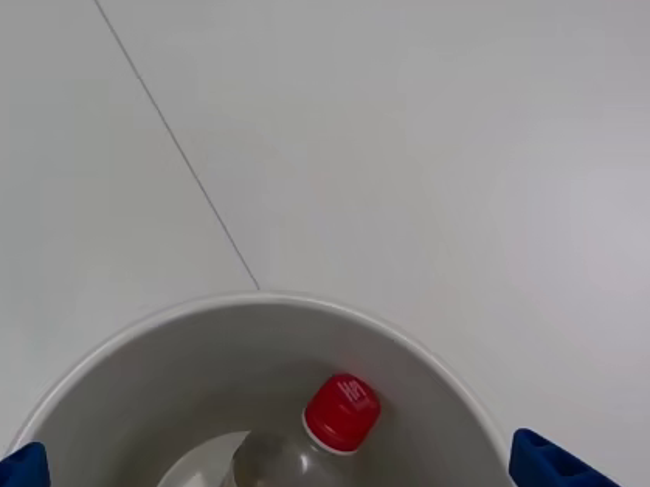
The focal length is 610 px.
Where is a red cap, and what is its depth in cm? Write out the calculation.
Position in the image: (340, 413)
Endpoints: (321, 443), (362, 382)
Size in the image = sqrt((362 - 321)^2 + (443 - 382)^2) = 73 px
True size ≈ 3.6 cm
Depth = focal length * true size / size in the image = 610 * 3.6 / 73 = 30.1 cm
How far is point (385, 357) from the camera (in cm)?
27.1
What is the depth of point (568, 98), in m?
0.587
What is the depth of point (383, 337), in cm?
25.9
